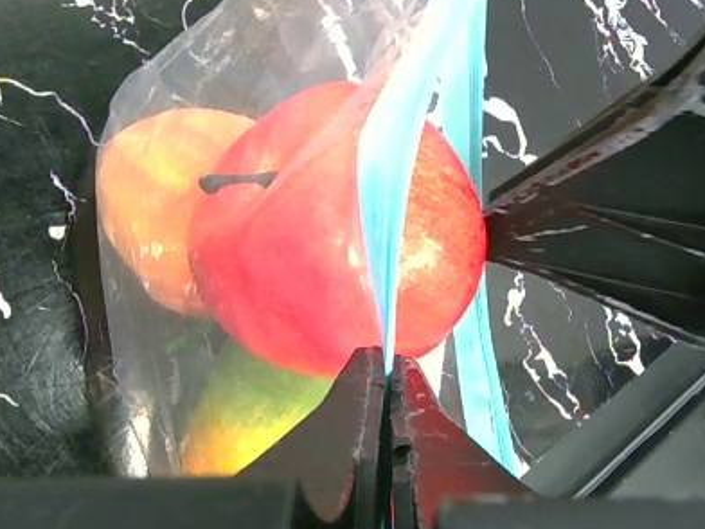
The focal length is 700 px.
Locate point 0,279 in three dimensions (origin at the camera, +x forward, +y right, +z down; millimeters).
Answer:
(259, -126, 6)

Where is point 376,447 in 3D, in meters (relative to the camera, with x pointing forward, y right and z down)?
(0.093, 0.003, 0.024)

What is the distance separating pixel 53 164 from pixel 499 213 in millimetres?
174

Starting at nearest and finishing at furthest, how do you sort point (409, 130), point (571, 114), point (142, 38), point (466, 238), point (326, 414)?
point (326, 414), point (409, 130), point (466, 238), point (142, 38), point (571, 114)

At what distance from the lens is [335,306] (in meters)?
0.155

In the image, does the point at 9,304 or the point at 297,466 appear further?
the point at 9,304

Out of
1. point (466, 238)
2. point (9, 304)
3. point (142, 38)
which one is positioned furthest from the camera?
point (142, 38)

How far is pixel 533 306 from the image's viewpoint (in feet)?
1.215

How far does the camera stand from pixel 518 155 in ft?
1.262

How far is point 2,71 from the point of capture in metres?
0.272

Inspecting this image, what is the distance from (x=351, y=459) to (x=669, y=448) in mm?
372

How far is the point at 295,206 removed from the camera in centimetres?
15.8

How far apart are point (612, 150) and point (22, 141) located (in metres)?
0.213

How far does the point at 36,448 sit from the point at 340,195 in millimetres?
170

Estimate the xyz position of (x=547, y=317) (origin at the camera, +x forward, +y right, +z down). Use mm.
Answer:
(374, 106, 29)

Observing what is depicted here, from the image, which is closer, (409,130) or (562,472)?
(409,130)

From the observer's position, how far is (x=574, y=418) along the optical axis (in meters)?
0.370

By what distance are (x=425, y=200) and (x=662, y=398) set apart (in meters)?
0.307

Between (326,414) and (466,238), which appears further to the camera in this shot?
(466,238)

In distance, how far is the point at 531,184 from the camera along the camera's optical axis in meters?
0.196

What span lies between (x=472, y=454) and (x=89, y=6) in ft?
0.882

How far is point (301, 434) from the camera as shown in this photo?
0.317 ft

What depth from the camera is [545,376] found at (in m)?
0.366
